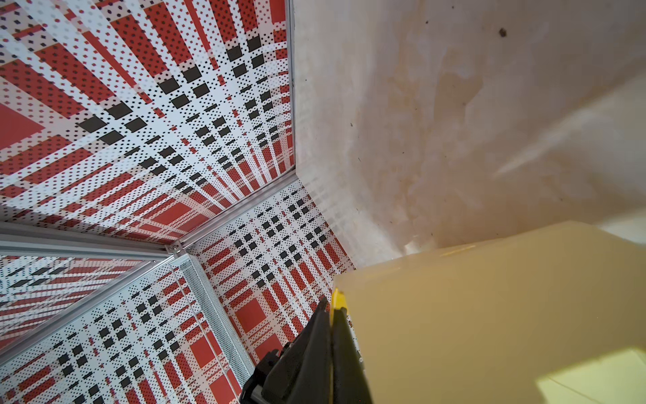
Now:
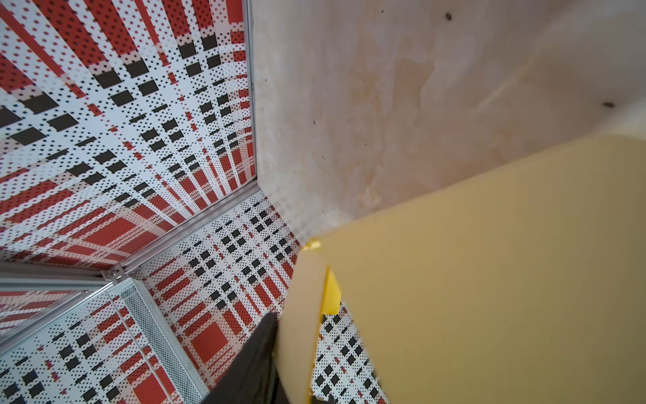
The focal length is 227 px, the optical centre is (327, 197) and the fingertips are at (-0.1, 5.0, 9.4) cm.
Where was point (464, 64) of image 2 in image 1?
[517, 84]
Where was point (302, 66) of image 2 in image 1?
[340, 69]
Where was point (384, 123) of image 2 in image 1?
[424, 135]
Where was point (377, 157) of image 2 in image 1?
[414, 166]
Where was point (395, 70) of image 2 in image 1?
[438, 83]
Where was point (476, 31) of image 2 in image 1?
[535, 51]
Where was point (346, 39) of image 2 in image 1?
[386, 47]
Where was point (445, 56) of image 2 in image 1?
[495, 74]
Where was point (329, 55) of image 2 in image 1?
[368, 61]
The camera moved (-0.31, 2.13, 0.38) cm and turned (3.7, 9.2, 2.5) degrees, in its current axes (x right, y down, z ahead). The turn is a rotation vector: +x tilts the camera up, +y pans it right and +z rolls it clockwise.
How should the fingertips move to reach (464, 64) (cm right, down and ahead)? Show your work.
Match in image 1: (517, 84)
Lens distortion: small
With the camera's turn undone = (517, 84) rotated by (-3.7, -9.2, -2.5) degrees = (454, 106)
Parallax in y = 106 - 64 = 42 px
Pixels from centre = 106 - 197 = -91 px
Depth = (focal length * move down - pixels from centre * move ahead) / parallax = (227 * 2.13 - (-91) * 0.38) / 42 = (483.51 - (-34.58)) / 42 = 518.09 / 42 = 12.3 cm
Right of the camera ~ 7.4 cm
Down from the camera ~ -6.7 cm
Offset = (right, down, depth) - fingertips = (7.4, -6.7, 12.3) - (-0.1, 5.0, 9.4) = (7.5, -11.7, 2.9) cm
Between the fingers? no
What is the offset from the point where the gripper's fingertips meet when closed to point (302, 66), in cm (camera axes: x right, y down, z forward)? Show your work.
Match in image 1: (340, 69)
Lens distortion: small
With the camera's turn undone = (340, 69) rotated by (-3.7, -9.2, -2.5) degrees = (298, 87)
Parallax in y = 87 - 66 = 21 px
Pixels from centre = 87 - 197 = -110 px
Depth = (focal length * move down - pixels from centre * move ahead) / parallax = (227 * 2.13 - (-110) * 0.38) / 21 = (483.51 - (-41.8)) / 21 = 525.31 / 21 = 25.0 cm
Right of the camera ~ -2.8 cm
Down from the camera ~ -13.5 cm
Offset = (right, down, depth) - fingertips = (-2.8, -13.5, 25.0) - (-0.1, 5.0, 9.4) = (-2.7, -18.5, 15.6) cm
Between the fingers? no
